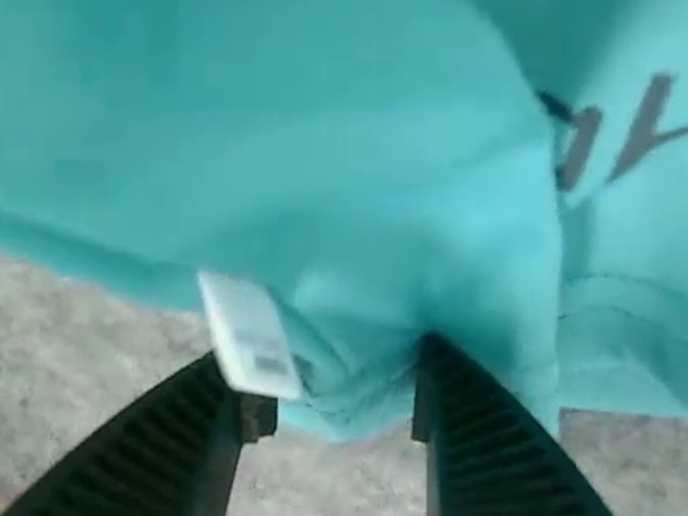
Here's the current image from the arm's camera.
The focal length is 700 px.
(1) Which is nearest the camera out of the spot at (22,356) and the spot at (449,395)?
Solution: spot at (449,395)
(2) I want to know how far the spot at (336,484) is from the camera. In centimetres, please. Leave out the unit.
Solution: 15.5
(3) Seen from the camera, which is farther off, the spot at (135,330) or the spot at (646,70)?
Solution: spot at (135,330)
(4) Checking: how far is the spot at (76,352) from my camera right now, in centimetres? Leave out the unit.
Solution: 14.8
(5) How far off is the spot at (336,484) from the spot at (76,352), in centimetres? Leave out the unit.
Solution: 6.3
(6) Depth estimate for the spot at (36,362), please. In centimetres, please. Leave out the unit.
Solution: 15.2
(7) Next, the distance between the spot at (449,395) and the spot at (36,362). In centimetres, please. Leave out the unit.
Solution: 9.5
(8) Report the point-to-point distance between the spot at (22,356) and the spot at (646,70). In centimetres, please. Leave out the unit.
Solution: 13.3
